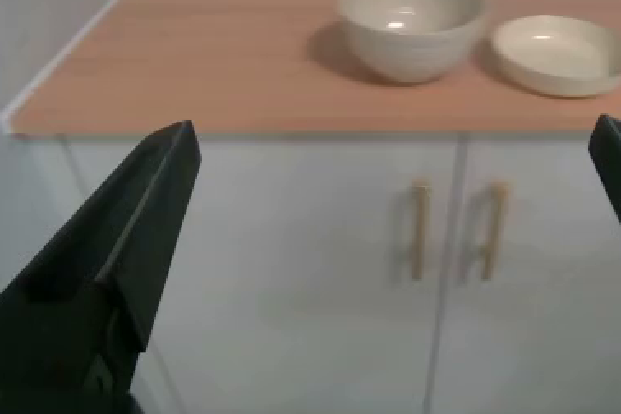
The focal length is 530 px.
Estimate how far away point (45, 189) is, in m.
0.537
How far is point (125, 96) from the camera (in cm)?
50.5
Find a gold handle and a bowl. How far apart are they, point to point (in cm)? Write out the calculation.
Gold handle: pixel (500, 191), depth: about 53.0 cm
Bowl: pixel (413, 15), depth: about 57.6 cm
Difference in the image plane: about 20.5 cm
Depth difference = 57.6 - 53.0 = 4.6 cm
Total distance = sqrt(difference in the image plane^2 + depth difference^2) = sqrt(20.5^2 + 4.6^2) = 21.0 cm
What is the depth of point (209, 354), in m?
0.740
